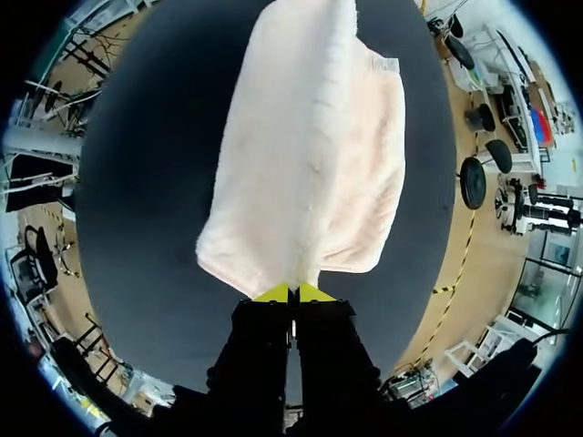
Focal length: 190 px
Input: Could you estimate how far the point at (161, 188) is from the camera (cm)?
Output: Roughly 20.3 centimetres.
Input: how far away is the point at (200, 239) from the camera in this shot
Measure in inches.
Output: Roughly 8.4 inches.
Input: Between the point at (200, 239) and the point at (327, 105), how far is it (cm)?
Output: Roughly 22.0 centimetres.
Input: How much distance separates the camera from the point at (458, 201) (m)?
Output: Roughly 1.075 metres.
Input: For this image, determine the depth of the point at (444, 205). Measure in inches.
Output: Roughly 9.9 inches.
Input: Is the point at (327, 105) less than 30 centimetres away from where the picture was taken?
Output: Yep.
